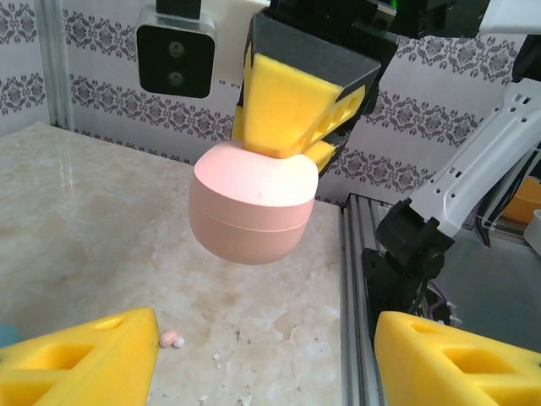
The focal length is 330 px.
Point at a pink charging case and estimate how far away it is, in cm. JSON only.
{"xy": [250, 199], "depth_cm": 8.9}
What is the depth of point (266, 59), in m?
0.120
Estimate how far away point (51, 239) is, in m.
0.465
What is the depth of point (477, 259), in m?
0.655
